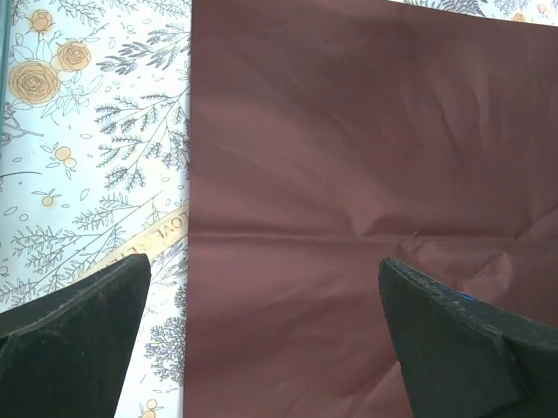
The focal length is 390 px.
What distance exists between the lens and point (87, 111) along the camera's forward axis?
1.109 ft

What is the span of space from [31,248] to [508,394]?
0.345 meters

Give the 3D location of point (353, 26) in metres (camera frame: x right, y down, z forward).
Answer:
(0.079, -0.195, 0.423)

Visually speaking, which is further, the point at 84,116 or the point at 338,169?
the point at 338,169

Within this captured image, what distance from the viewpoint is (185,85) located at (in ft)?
1.198

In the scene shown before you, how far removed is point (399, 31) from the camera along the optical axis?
1.443ft

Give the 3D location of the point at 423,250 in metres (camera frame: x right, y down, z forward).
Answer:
(0.154, 0.044, 0.421)

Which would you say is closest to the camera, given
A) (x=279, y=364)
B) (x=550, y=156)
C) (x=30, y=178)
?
(x=30, y=178)

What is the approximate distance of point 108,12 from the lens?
35.2cm

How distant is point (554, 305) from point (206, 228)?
41.7 cm

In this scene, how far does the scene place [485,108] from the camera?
0.465 metres

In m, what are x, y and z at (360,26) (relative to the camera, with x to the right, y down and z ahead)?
(0.087, -0.196, 0.426)

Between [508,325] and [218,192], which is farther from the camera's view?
[218,192]

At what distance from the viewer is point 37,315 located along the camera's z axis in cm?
8.4

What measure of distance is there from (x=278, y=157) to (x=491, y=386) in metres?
0.322

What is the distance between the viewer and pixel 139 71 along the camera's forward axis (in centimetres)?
35.5

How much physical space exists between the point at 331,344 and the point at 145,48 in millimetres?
329

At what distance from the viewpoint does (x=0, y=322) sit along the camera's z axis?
79mm

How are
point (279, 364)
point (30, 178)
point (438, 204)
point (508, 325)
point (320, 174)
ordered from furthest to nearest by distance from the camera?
point (438, 204), point (320, 174), point (279, 364), point (30, 178), point (508, 325)

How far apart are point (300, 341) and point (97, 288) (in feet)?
0.963

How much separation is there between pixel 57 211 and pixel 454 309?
32.4 cm

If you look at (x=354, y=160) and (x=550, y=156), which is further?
(x=550, y=156)

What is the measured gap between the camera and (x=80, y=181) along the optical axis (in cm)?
33.0
